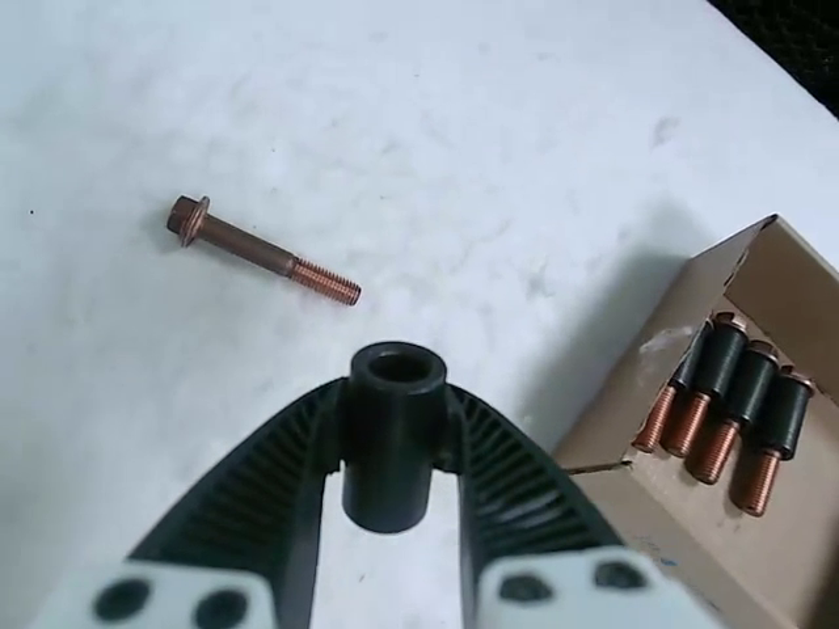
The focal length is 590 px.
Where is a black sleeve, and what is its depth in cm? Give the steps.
Position in the image: (392, 431)
Edge pixels: (382, 532), (404, 343)
Size in the image = sqrt((404 - 382)**2 + (532 - 343)**2) = 190 px
Actual size ~ 4.1 cm
Distance from the camera = focal length * actual size / size in the image = 590 * 4.1 / 190 = 12.7 cm
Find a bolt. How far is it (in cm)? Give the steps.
Position in the image: (261, 249)
Edge pixels: (171, 212), (338, 274)
Size in the image = sqrt((338 - 171)**2 + (274 - 212)**2) = 178 px
Actual size ~ 6.5 cm
Distance from the camera = focal length * actual size / size in the image = 590 * 6.5 / 178 = 21.5 cm
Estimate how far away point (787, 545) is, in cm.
25.9
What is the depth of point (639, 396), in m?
0.22
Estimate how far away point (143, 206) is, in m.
0.23
